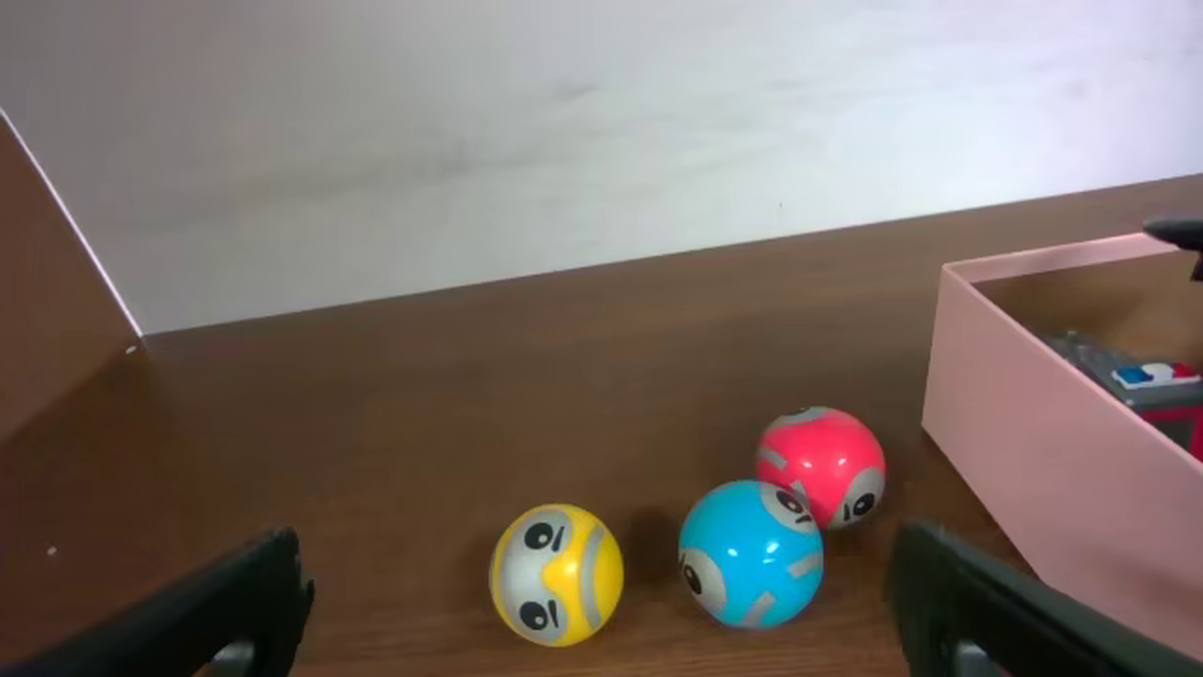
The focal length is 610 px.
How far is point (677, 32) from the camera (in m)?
0.52
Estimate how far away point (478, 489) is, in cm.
36.5
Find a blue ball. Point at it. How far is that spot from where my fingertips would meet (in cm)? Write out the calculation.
Where the fingertips would meet: at (597, 556), depth ≈ 9.5 cm
Blue ball: at (749, 553), depth ≈ 23.3 cm
Forward = object depth - fingertip depth = 23.3 - 9.5 = 13.8 cm
Right of the fingertips ≈ 5.6 cm
Down from the fingertips ≈ 4.8 cm
Distance = √(forward² + right² + down²) = √(13.8² + 5.6² + 4.8²) = 15.6 cm
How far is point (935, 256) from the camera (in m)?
0.52
